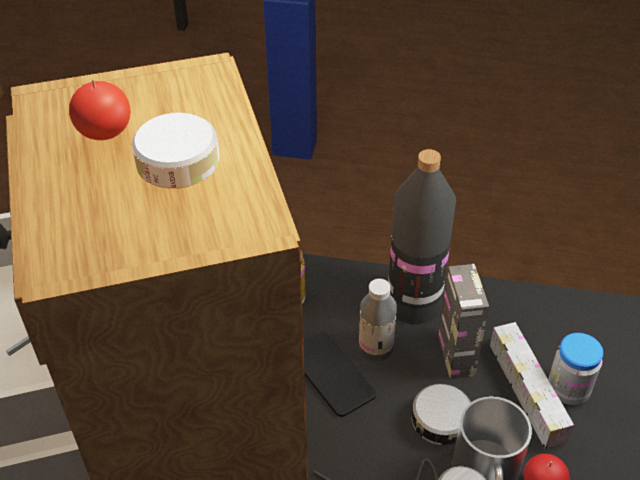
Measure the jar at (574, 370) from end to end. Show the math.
Real size ≈ 10.7 cm
Opposite edges: (564, 402), (586, 334)
Size in the image = √((586 - 564)² + (402 - 334)²) = 71 px
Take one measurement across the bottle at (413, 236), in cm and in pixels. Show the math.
Real size ≈ 8.4 cm
Opposite edges: (392, 235), (450, 239)
Size in the image = √((450 - 392)² + (239 - 235)²) = 58 px
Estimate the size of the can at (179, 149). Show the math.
Real size ≈ 8.2 cm
Opposite edges: (134, 156), (217, 144)
Size in the image = √((217 - 134)² + (156 - 144)²) = 84 px
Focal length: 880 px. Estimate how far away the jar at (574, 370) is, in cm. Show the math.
Depth = focal length × real size / size in the image = 880 × 10.7 / 71 = 132.6 cm
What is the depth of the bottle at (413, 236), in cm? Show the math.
Depth = focal length × real size / size in the image = 880 × 8.4 / 58 = 127.4 cm
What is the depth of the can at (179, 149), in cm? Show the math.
Depth = focal length × real size / size in the image = 880 × 8.2 / 84 = 85.9 cm
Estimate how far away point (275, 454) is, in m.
1.06
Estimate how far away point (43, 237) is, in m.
0.83
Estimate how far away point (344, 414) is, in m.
1.28
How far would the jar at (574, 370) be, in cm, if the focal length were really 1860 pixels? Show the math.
Depth = focal length × real size / size in the image = 1860 × 10.7 / 71 = 280.3 cm
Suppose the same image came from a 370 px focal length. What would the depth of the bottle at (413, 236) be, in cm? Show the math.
Depth = focal length × real size / size in the image = 370 × 8.4 / 58 = 53.6 cm
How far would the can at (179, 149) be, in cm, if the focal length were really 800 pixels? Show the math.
Depth = focal length × real size / size in the image = 800 × 8.2 / 84 = 78.1 cm
